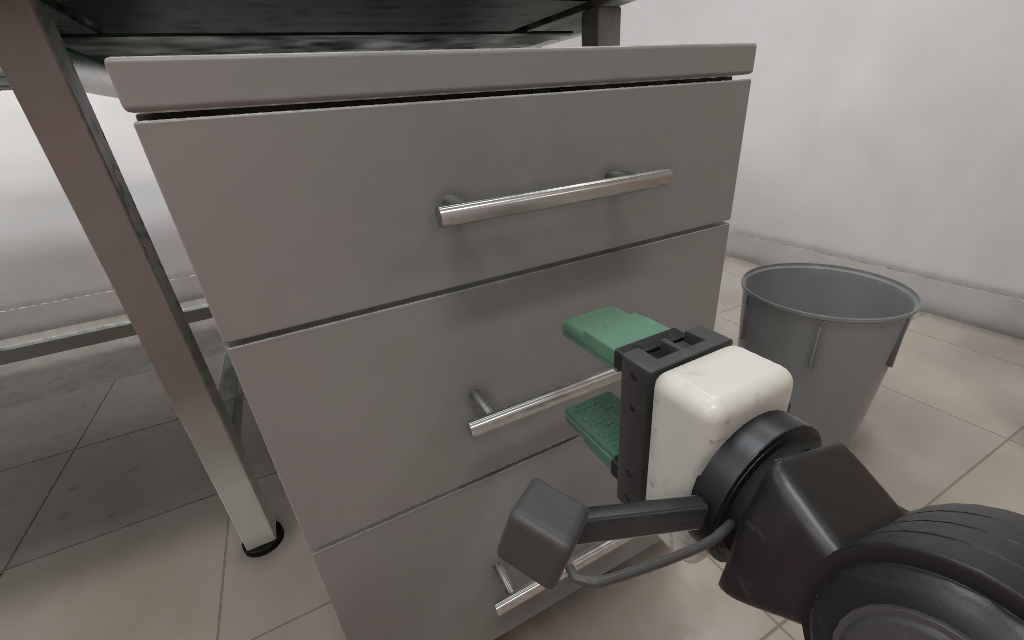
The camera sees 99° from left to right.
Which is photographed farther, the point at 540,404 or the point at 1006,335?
the point at 1006,335

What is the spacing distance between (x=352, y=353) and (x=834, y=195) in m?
1.508

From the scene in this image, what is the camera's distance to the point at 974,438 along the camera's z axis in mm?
750

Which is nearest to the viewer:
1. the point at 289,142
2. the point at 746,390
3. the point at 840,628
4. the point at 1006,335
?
the point at 840,628

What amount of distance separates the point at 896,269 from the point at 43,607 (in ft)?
6.161

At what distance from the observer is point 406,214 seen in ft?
0.883

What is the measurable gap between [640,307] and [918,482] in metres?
0.643

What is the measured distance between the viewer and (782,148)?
1.386 metres

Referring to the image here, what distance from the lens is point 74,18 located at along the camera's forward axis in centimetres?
45.1

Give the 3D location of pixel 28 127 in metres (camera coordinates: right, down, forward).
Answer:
(-1.431, -0.570, 1.293)

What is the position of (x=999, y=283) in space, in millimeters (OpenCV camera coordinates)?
(1148, -86, 1029)

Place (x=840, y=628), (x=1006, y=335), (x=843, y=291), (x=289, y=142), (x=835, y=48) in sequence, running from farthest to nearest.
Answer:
(x=835, y=48)
(x=1006, y=335)
(x=843, y=291)
(x=289, y=142)
(x=840, y=628)

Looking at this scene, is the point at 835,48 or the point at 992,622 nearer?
the point at 992,622

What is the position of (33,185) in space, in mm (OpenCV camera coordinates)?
(-1469, -413, 1341)

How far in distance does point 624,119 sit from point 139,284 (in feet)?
1.677

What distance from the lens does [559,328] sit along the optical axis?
360 mm

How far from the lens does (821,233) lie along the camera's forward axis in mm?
1349

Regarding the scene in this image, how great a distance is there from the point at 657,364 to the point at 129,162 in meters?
1.873

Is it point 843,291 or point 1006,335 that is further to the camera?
point 1006,335

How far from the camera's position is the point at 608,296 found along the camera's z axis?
14.67 inches

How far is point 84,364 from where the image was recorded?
1.231m

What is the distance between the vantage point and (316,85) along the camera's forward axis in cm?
22.4

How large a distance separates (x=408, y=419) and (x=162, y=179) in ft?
0.668
